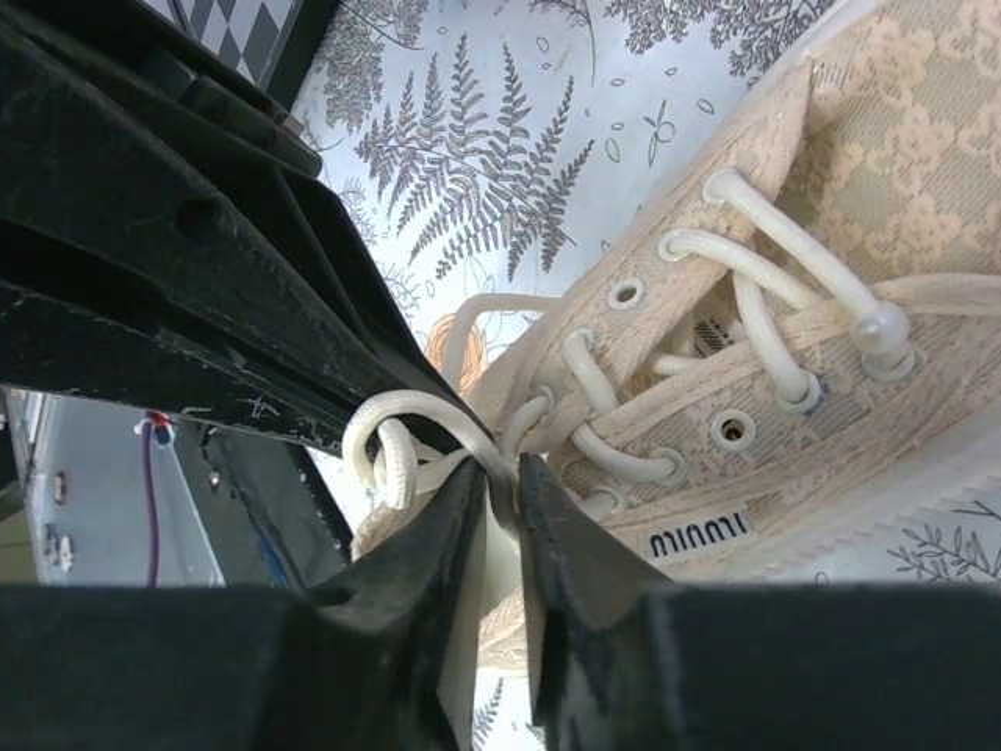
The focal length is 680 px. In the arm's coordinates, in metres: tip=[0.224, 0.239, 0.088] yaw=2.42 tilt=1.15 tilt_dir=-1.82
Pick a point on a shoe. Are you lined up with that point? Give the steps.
Shoe: at (920, 186)
Where the gripper would land if lowered straight down: (501, 466)
Offset right in the image ≈ 0.071 m
Offset up in the image ≈ 0.057 m
Image right, in the arm's axes = (cos(yaw), sin(yaw)) = (cos(2.42), sin(2.42)) = (-0.751, 0.661)
Image up, in the arm's axes = (-sin(yaw), cos(yaw)) = (-0.661, -0.751)
Move = offset right · image right + offset up · image up = 0.071 · (-0.751, 0.661) + 0.057 · (-0.661, -0.751) = (-0.091, 0.004) m
Target = tip + move = (0.224, 0.239) + (-0.091, 0.004) = (0.133, 0.243) m
Distance to move = √((-0.091)² + 0.004²) = 0.091 m
Lined up (within 0.02 m)? 0.091 ≥ 0.02, so no
